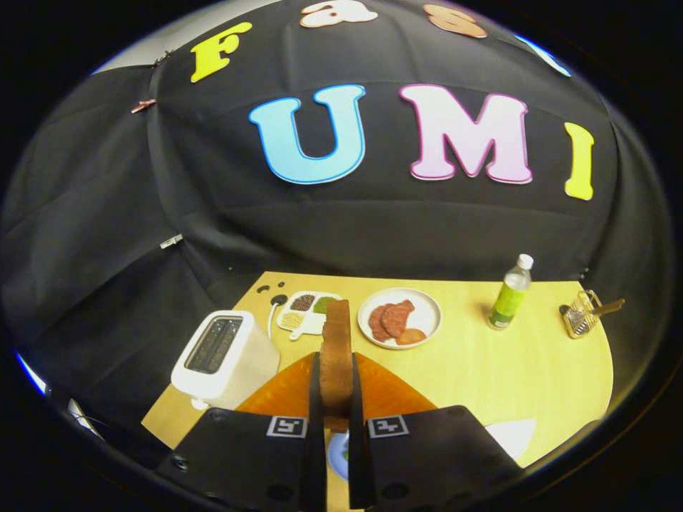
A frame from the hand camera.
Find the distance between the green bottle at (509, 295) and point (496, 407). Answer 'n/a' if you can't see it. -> ~26.6 centimetres
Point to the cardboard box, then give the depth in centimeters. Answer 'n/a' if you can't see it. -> n/a
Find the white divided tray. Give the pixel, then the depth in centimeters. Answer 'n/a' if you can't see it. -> (304, 313), 60.2 centimetres
